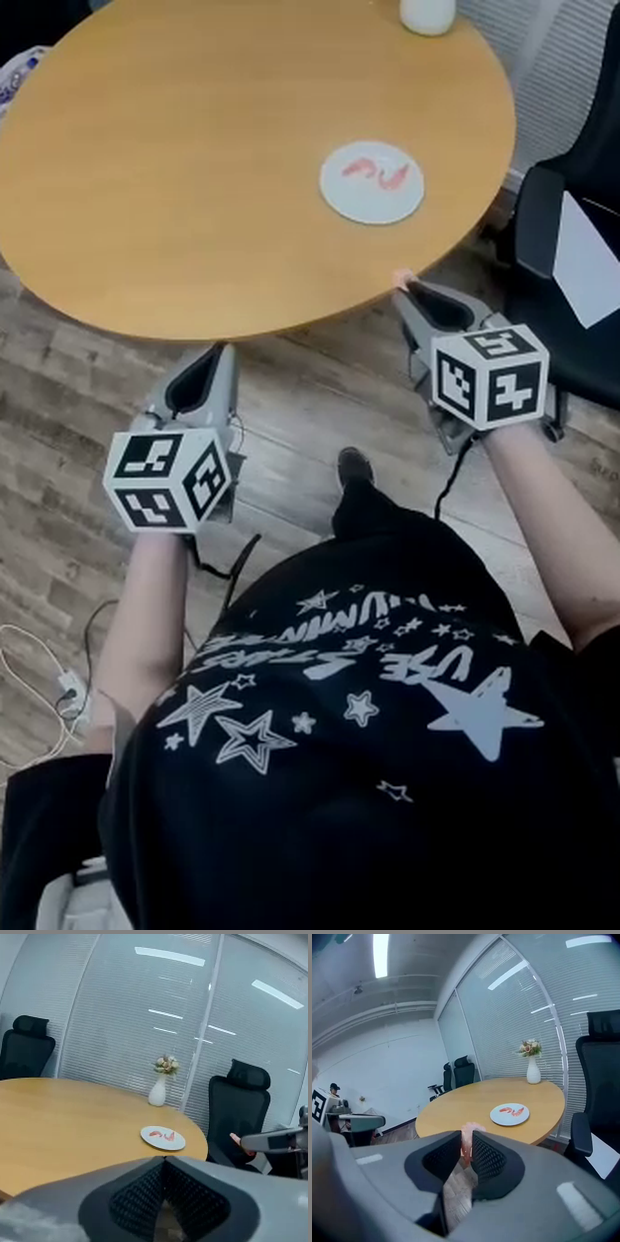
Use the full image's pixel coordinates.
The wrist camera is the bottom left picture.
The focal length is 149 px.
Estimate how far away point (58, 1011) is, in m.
1.087
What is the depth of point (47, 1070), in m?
1.134
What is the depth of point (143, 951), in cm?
102.2
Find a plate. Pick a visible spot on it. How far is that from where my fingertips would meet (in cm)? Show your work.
Where the fingertips would meet: pixel (168, 1146), depth ≈ 11.0 cm
Plate: pixel (162, 1138), depth ≈ 47.9 cm
Ahead = object depth - fingertip depth = 47.9 - 11.0 = 36.9 cm
Right of the fingertips ≈ 0.8 cm
Down from the fingertips ≈ 14.8 cm
Total distance = sqrt(ahead^2 + right^2 + down^2) = sqrt(36.9^2 + 0.8^2 + 14.8^2) = 39.8 cm
